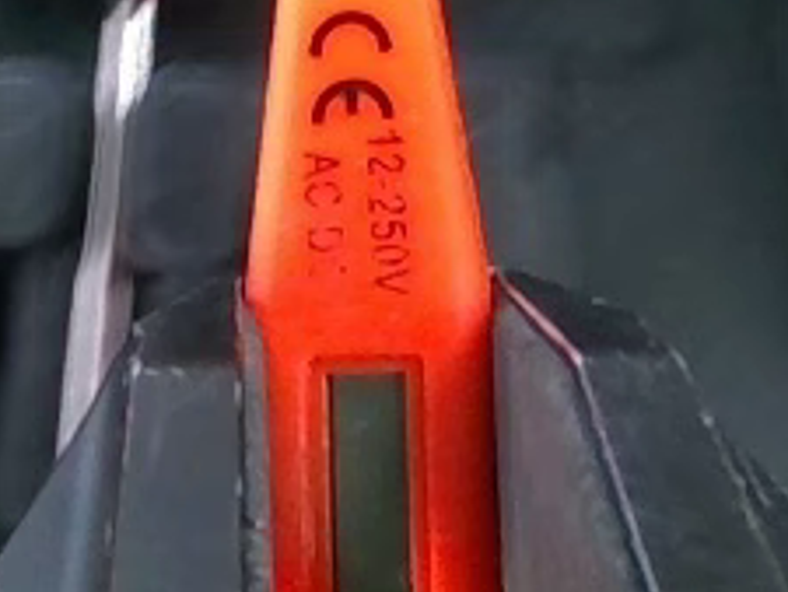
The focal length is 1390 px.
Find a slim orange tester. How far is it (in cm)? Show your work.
Pixel: (337, 36)
Endpoints: (245, 266), (486, 255)
Apparent size = √((486 − 245)² + (266 − 255)²) = 241 px
Physical size ≈ 1.6 cm
Distance = focal length × physical size / apparent size = 1390 × 1.6 / 241 = 9.2 cm
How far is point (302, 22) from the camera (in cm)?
9.7
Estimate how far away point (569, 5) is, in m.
0.146
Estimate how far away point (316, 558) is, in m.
0.088
